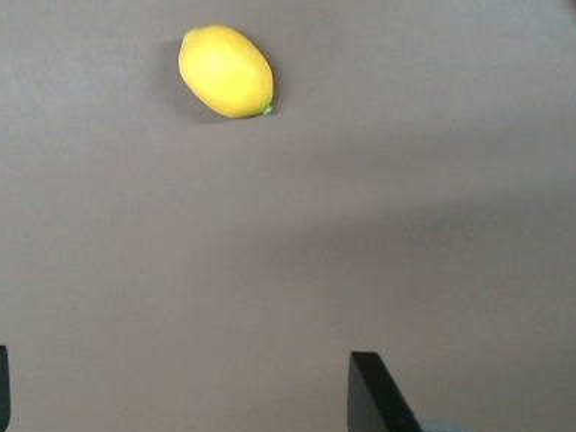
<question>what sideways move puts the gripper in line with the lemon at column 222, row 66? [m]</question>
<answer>0.015 metres to the right, roughly.</answer>
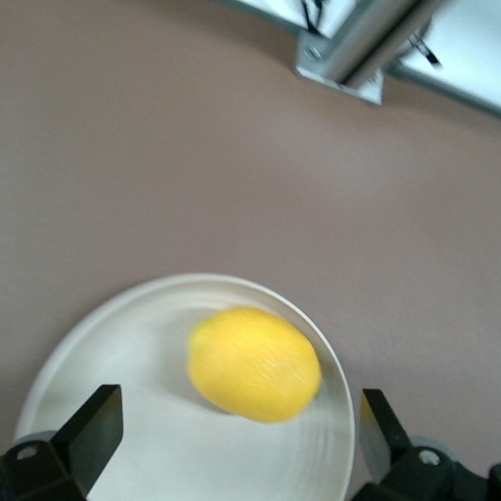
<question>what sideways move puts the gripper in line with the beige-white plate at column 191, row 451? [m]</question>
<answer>0.036 metres to the left, roughly.</answer>
